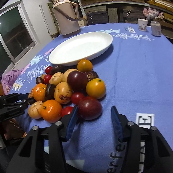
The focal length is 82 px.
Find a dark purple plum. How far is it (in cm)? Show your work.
Position in the image: (90, 108)
Edges: (84, 97), (95, 118)
Size in pixels = sqrt((95 - 84)^2 + (118 - 97)^2) = 24 px
Actual size ≈ 3.7 cm
Depth = focal length * actual size / size in pixels = 82 * 3.7 / 24 = 12.6 cm
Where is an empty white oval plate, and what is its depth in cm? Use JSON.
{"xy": [69, 62], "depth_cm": 20.4}
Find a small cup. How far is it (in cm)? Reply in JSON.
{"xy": [142, 25], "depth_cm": 33.3}
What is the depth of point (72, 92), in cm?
15.6
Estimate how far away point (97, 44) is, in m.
0.29
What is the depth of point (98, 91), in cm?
13.7
